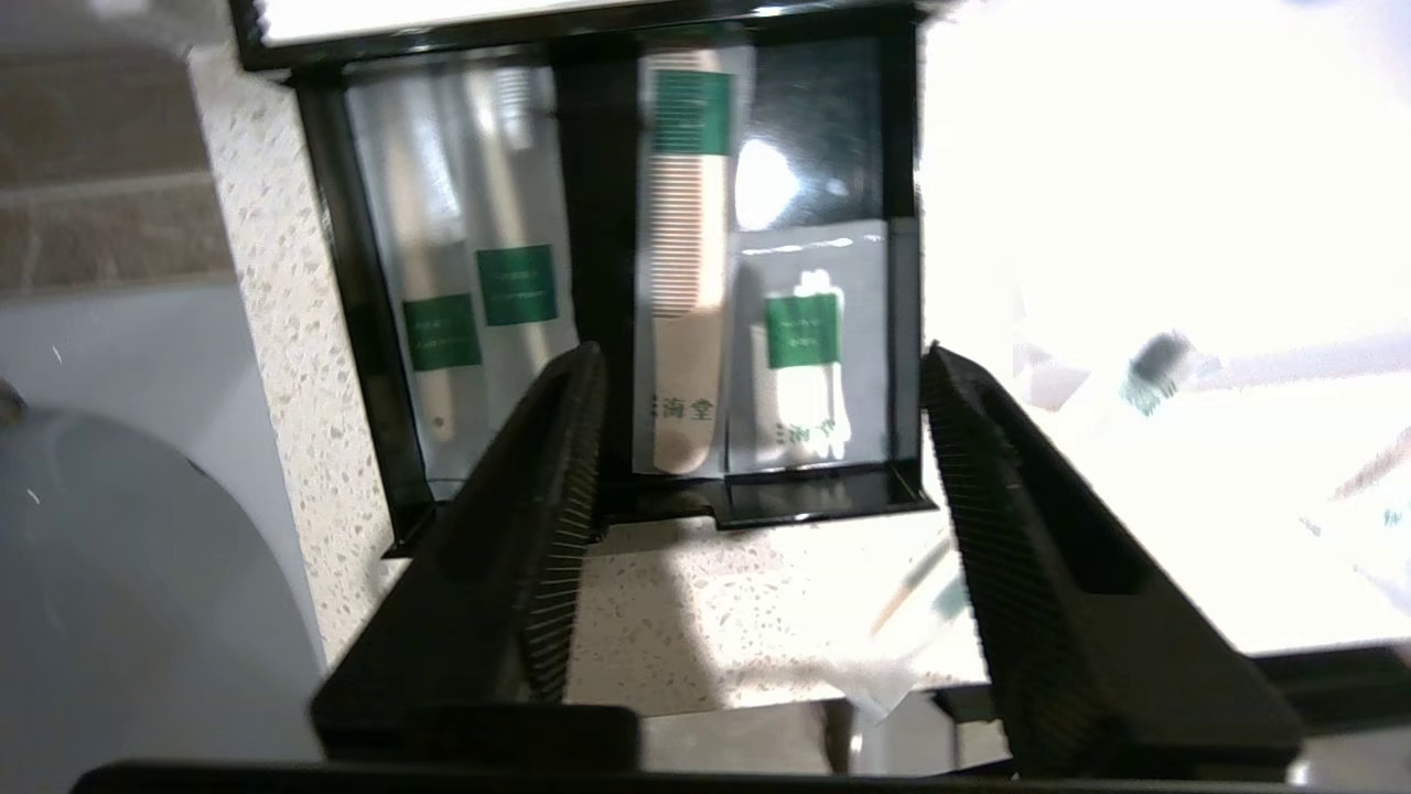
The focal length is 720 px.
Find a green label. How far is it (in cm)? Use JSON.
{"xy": [516, 268], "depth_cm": 27.1}
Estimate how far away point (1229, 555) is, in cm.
32.2
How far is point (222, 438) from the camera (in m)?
0.543
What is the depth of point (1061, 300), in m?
0.299
